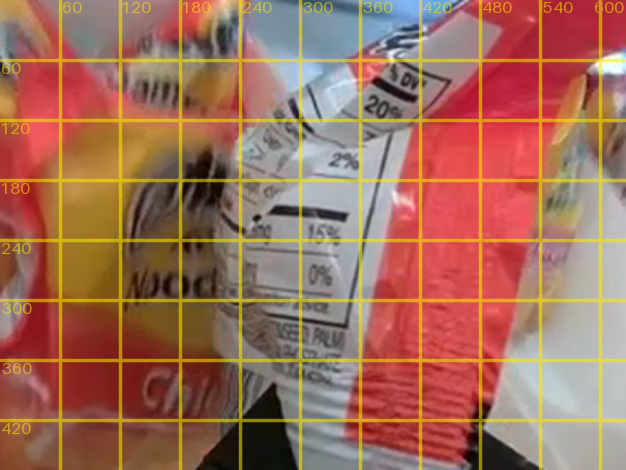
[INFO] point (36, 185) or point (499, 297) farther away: Point (36, 185)
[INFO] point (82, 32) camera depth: 19.0cm
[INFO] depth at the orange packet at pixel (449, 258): 7.3cm
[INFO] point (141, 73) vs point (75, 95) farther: Point (141, 73)
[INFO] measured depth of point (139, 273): 12.8cm
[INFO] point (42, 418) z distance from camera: 12.9cm
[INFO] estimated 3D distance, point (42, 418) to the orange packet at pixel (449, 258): 9.1cm
